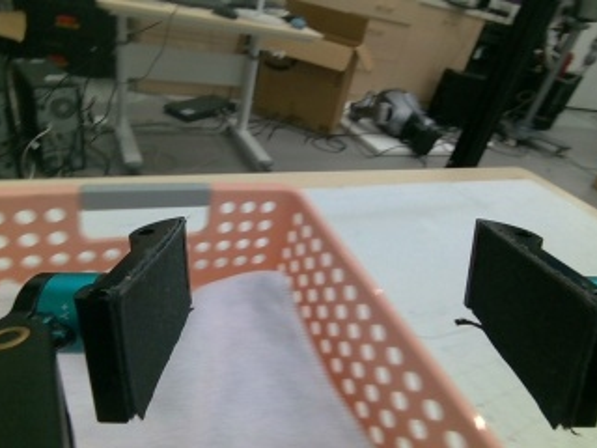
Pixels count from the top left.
[INFO] range the point at (250, 277) to the cloth seen at (250, 374) (m): 0.08
[INFO] distance camera to the point at (135, 92) (m): 2.35
[INFO] nearer item, the cloth seen at (250, 374) vs the point at (428, 96): cloth seen at (250, 374)
[INFO] the point at (250, 277) depth from viewpoint (m): 0.31
[INFO] camera depth of the point at (265, 277) (m): 0.31
[INFO] the point at (254, 336) distance from viewpoint (m): 0.27
